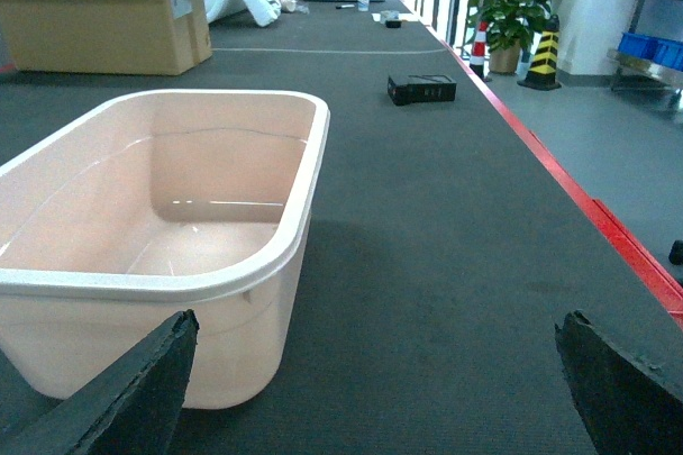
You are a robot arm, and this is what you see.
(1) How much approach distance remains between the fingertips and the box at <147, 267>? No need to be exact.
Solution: 30 cm from the fingertips.
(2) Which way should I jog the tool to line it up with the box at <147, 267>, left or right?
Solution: Hmm, left.
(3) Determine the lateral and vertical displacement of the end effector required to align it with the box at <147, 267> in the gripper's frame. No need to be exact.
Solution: It's 21 cm left and 21 cm down in the gripper's frame.
